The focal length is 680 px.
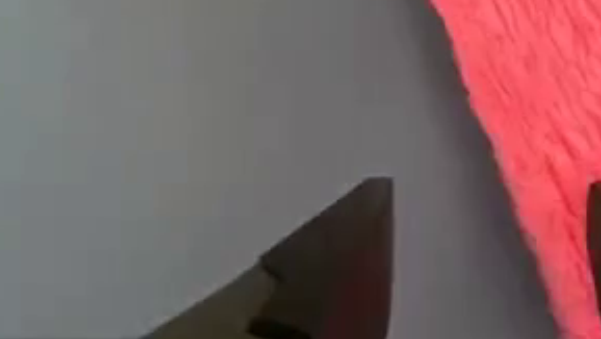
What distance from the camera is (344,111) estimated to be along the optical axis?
15.1 cm

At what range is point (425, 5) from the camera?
15.4 cm

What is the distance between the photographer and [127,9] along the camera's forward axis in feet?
0.498

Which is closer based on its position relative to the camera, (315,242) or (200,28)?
(315,242)

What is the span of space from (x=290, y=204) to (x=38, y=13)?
0.067m

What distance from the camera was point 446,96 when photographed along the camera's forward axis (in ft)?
0.497

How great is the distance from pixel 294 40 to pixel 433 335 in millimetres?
72

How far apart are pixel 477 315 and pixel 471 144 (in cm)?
3.7

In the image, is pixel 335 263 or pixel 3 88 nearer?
pixel 335 263

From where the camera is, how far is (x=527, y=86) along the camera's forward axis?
0.132 meters

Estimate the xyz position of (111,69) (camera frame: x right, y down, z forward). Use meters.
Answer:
(-0.039, -0.022, 0.150)

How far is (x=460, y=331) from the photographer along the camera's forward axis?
146 millimetres

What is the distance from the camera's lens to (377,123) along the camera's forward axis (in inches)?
5.93

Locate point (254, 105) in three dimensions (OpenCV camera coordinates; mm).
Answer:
(-9, -14, 150)

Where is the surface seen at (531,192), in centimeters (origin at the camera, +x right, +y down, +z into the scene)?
(4.7, 0.5, 13.2)

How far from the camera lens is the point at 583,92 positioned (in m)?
0.130

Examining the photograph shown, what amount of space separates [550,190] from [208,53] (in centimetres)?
7.9

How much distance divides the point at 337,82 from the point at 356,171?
2.1 centimetres

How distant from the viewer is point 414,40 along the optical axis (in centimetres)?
15.3

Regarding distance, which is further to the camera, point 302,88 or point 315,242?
point 302,88

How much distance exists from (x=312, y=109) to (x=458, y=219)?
1.60 inches
